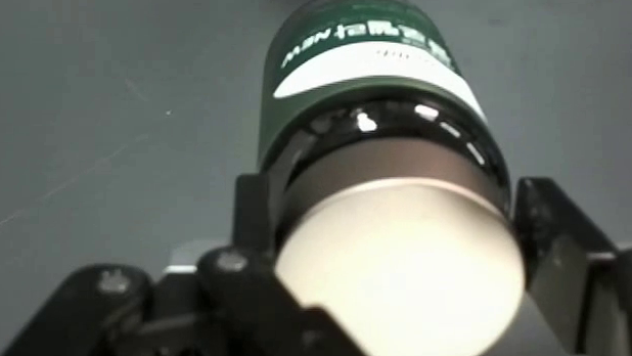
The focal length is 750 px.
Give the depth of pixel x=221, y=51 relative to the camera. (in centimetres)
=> 37.3 cm
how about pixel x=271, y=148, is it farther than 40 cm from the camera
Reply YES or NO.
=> NO
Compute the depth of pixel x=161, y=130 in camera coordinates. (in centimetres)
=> 38.8 cm
